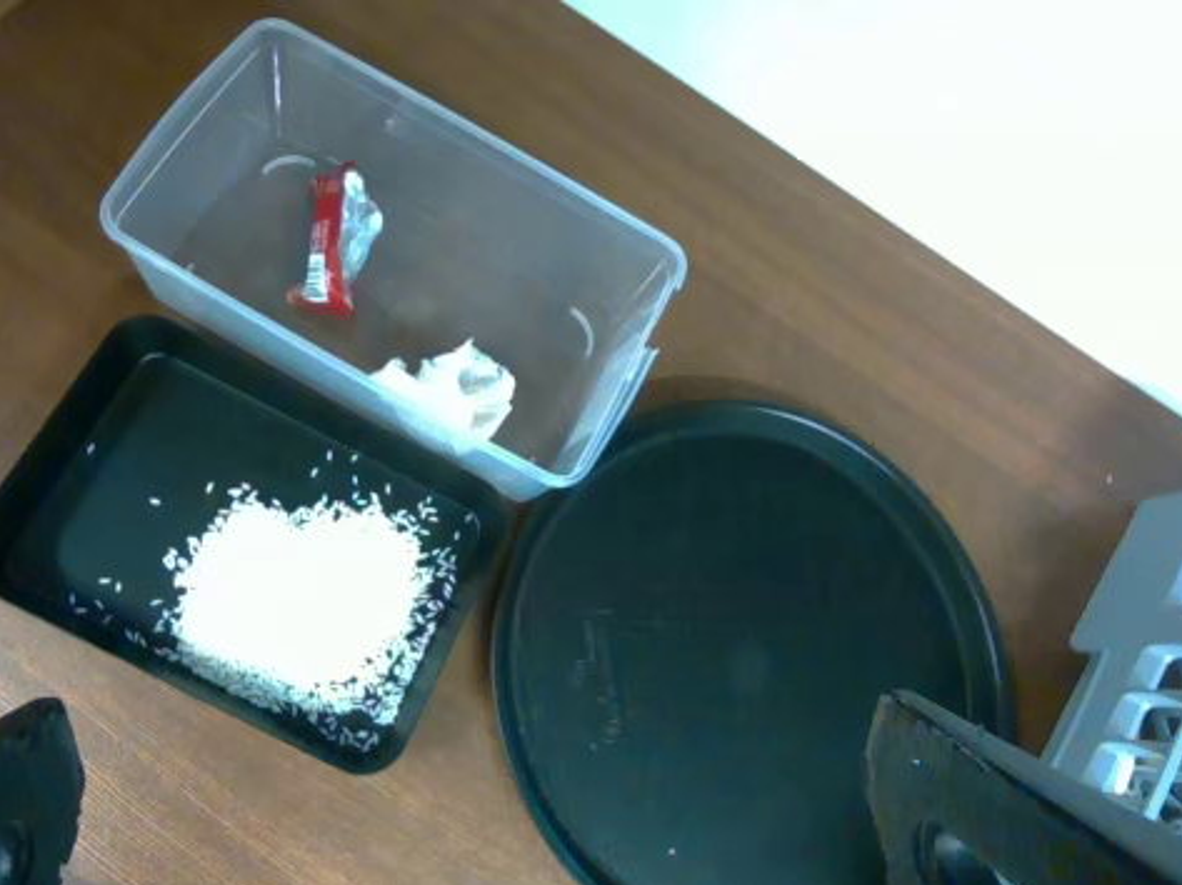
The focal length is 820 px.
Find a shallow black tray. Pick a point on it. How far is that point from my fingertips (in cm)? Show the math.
Where the fingertips would meet: at (477, 738), depth ≈ 9.5 cm
Shallow black tray: at (181, 416), depth ≈ 52.3 cm
Ahead = object depth - fingertip depth = 52.3 - 9.5 = 42.8 cm
Right of the fingertips ≈ -19.6 cm
Down from the fingertips ≈ -5.6 cm
Distance = √(ahead² + right² + down²) = √(42.8² + (-19.6)² + (-5.6)²) = 47.4 cm
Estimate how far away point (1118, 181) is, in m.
0.568
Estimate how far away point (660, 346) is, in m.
0.614
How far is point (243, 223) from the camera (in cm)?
57.4
